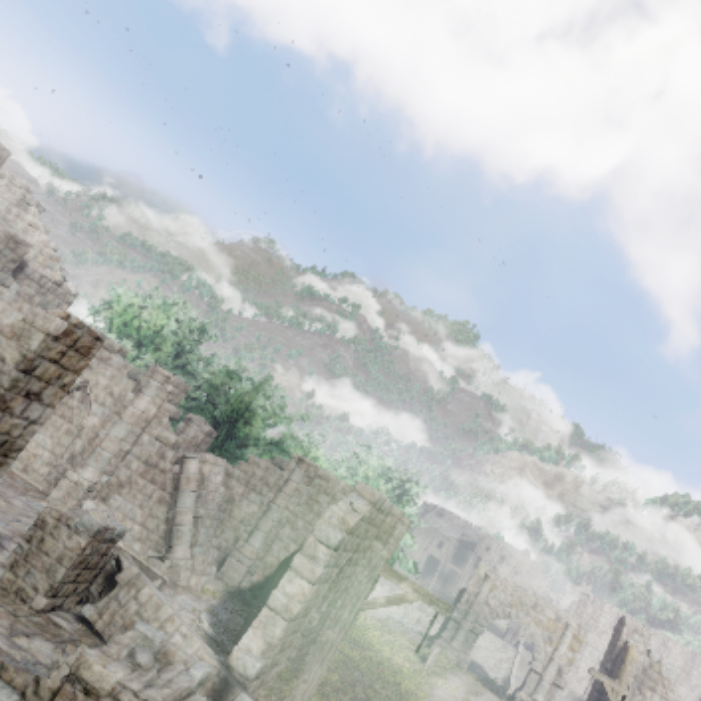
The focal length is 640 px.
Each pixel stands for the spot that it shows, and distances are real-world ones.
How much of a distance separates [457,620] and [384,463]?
12287mm

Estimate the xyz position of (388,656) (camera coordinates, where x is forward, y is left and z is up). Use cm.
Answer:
(2940, -194, -1435)

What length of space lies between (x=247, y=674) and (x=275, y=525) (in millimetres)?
13660

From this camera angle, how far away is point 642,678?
28020 millimetres

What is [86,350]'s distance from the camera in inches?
451

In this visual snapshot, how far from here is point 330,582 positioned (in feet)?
58.8

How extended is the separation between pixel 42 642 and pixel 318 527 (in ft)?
20.1

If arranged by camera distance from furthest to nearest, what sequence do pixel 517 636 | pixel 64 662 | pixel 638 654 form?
pixel 517 636
pixel 638 654
pixel 64 662

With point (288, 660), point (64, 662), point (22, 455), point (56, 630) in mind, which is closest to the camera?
point (64, 662)

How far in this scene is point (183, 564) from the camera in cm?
2277

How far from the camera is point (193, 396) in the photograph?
118 feet

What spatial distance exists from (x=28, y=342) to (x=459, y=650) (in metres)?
35.5

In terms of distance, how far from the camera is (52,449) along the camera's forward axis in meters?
25.9

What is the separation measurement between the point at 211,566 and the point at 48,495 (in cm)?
662

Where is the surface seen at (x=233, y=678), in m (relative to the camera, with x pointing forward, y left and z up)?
(14.02, 2.43, -7.12)

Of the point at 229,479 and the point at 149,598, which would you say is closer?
the point at 149,598

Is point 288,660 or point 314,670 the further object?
point 288,660

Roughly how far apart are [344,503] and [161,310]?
2930cm

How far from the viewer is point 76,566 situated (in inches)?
574

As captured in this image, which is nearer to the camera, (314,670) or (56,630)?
(314,670)

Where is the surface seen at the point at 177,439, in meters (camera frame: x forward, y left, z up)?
(25.23, 6.40, -3.48)

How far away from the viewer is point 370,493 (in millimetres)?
18367

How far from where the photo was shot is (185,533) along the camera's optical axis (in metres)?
23.4
